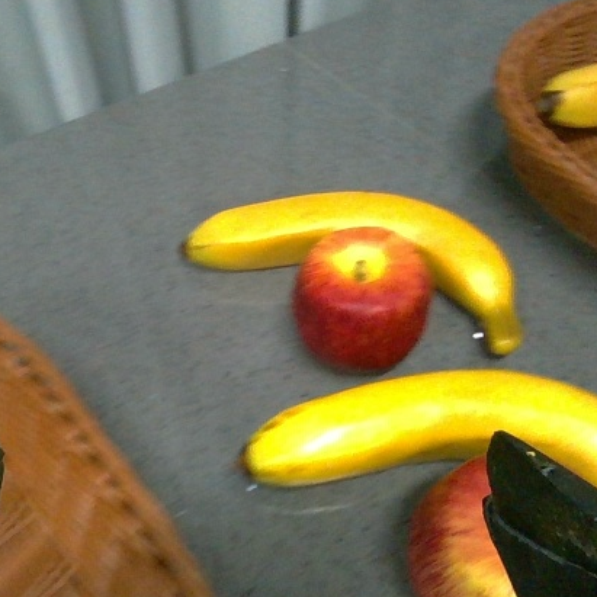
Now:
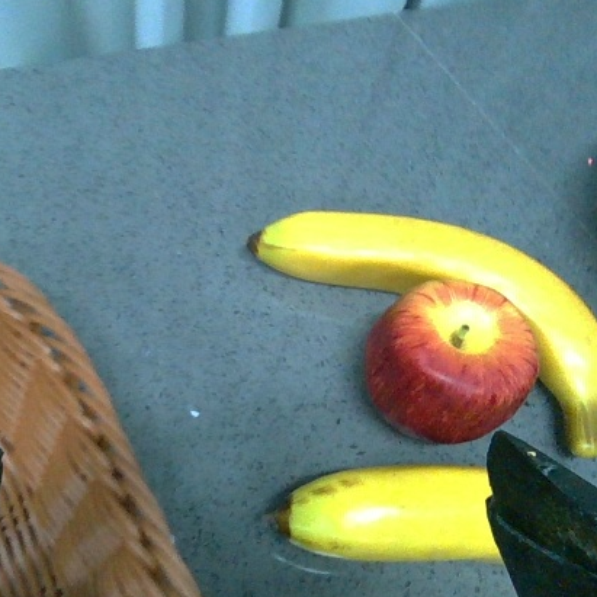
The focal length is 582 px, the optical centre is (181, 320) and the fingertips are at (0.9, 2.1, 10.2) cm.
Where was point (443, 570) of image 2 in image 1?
[397, 475]
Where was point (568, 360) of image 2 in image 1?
[473, 277]
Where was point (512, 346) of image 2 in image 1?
[401, 267]
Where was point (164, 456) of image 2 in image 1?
[140, 441]
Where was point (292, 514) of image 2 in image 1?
[250, 453]
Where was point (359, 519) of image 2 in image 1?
[307, 442]
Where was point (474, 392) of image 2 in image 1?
[376, 310]
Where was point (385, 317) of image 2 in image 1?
[298, 275]
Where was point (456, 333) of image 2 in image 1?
[355, 269]
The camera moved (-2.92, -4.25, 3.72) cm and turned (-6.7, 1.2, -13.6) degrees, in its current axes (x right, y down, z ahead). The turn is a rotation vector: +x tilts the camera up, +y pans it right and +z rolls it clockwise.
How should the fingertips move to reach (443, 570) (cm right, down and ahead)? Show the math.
Same point in image 1: (397, 475)
Lens distortion: small
Corrected for the turn = (397, 475) rotated by (6.7, -1.2, 13.6) degrees = (344, 447)
Disparity in y = 447 − 570 = -123 px
Pixels from centre = 447 − 320 = 127 px
Depth = (focal length × move down − pixels from centre × move ahead) / disparity = (582 × (-4.25) − 127 × 3.72) / (-123) = (-2473.5 − 472.44) / (-123) = -2945.94 / (-123) = 24.0 cm
Right of the camera ≈ 10.9 cm
Down from the camera ≈ 10.4 cm
Offset = (right, down, depth) − fingertips = (10.9, 10.4, 24.0) − (0.9, 2.1, 10.2) = (10.0, 8.3, 13.8) cm
Is that point where the fingertips would close? no
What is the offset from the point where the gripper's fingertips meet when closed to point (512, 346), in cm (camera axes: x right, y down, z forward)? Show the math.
Same point in image 1: (401, 267)
Lens distortion: small
Corrected for the turn = (401, 267) rotated by (6.7, -1.2, 13.6) degrees = (404, 251)
Disparity in x = 404 − 512 = -108 px
Pixels from centre = 404 − 181 = 223 px
Depth = (focal length × move right − pixels from centre × move ahead) / disparity = (582 × (-2.92) − 223 × 3.72) / (-108) = (-1699.44 − 829.56) / (-108) = -2529 / (-108) = 23.4 cm
Right of the camera = (x − centre x) × depth / focal length = (512 − 181) × 23.4 / 582 = 13.3 cm
Down from the camera = (y − centre y) × depth / focal length = (346 − 320) × 23.4 / 582 = 1.0 cm
Offset = (right, down, depth) − fingertips = (13.3, 1.0, 23.4) − (0.9, 2.1, 10.2) = (12.4, -1.1, 13.2) cm
Is that point where the fingertips would close? no
